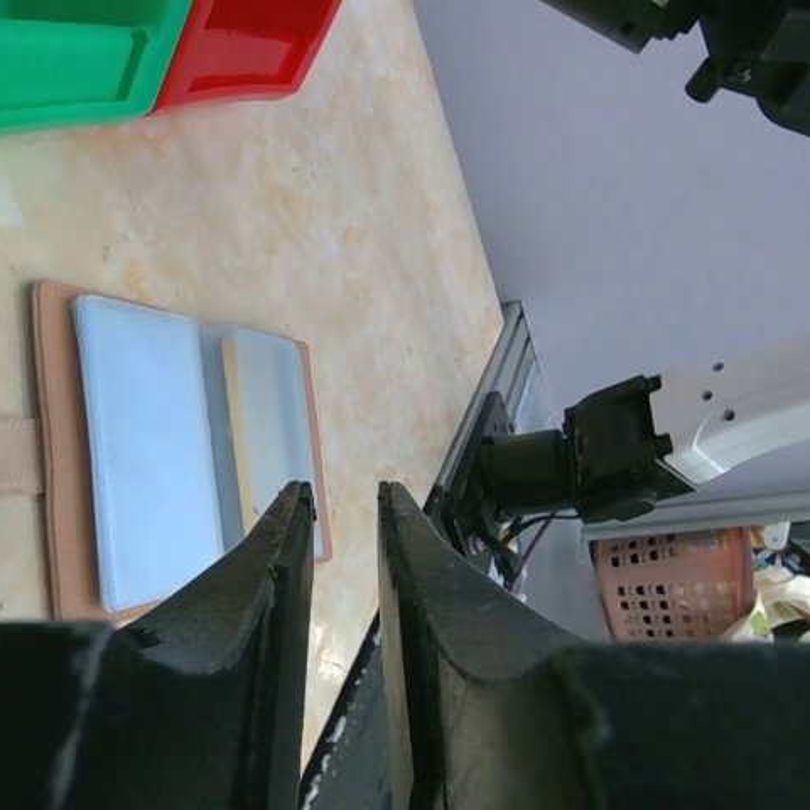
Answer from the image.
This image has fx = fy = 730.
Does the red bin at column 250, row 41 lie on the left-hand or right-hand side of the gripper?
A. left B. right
A
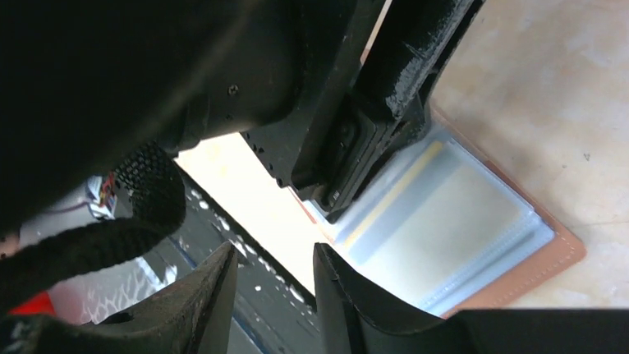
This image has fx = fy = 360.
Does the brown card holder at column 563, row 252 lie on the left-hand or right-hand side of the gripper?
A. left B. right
B
